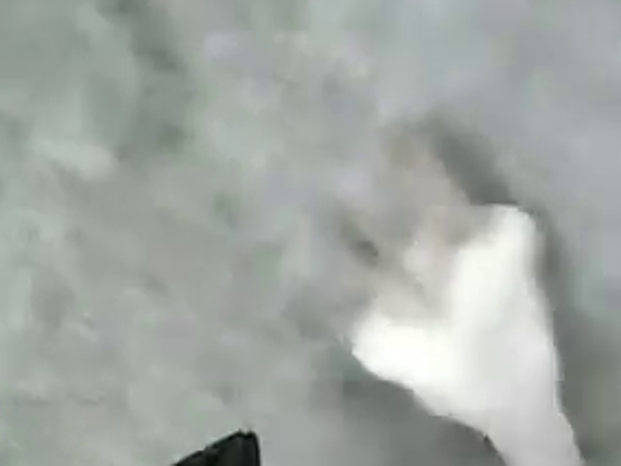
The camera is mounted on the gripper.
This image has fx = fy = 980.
1. Could you estimate how far the spot at pixel x=132, y=462 is from the camera? Measure in centimeters. Number only.
14.7
2. Measure the spot at pixel x=471, y=322 to the spot at pixel x=265, y=401, straight line. Measure in centimeters. Number only.
3.2
3. Check whether the distance from the camera to the spot at pixel x=184, y=386 is below 30cm. (Y/N)
Y
4. please estimate depth for the spot at pixel x=211, y=182
Measure in centimeters. Number only.
12.4
5. Depth to the spot at pixel x=506, y=92, please. Measure in centimeters. Number only.
11.3
6. the camera and the spot at pixel x=504, y=130 less than 20cm apart? (Y/N)
Y
7. distance camera the spot at pixel x=265, y=401
Measure in centimeters. Number only.
13.8
8. depth of the spot at pixel x=471, y=322
Measure in centimeters. Number only.
12.7
